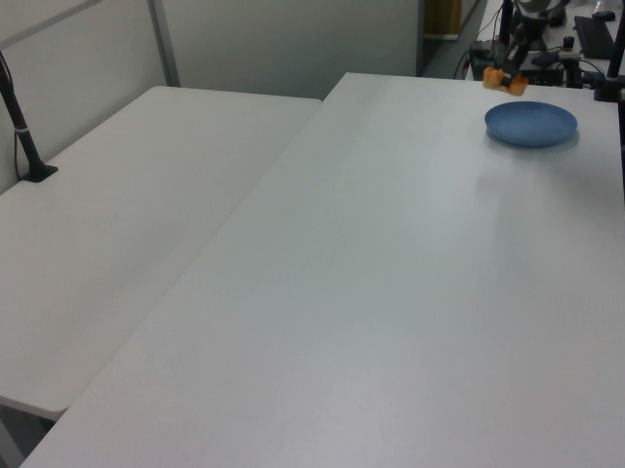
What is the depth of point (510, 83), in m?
1.410
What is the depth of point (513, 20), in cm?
131.2
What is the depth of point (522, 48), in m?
1.336
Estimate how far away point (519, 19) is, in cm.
129.2
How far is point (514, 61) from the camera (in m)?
1.322
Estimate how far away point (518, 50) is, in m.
1.324
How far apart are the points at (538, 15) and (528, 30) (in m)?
0.040
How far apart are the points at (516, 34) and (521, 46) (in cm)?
2.9
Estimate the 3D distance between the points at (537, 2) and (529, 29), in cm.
17.2
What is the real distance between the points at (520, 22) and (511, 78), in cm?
14.3
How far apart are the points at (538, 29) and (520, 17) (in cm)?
4.7
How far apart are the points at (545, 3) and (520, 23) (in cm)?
16.7
